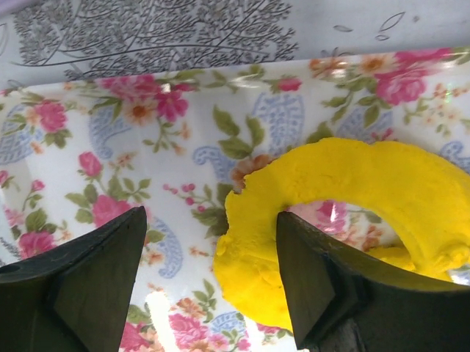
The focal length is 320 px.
(1) Suppose the gripper grabbed at its current spot and missed the dough seen at (369, 194); from the camera's view, was the dough seen at (369, 194) to the left or right of the miss?
Options: left | right
Solution: right
(2) If the left and right halves of the photo were swapped, would the dough seen at (369, 194) end up in the left half?
Options: no | yes
Solution: yes
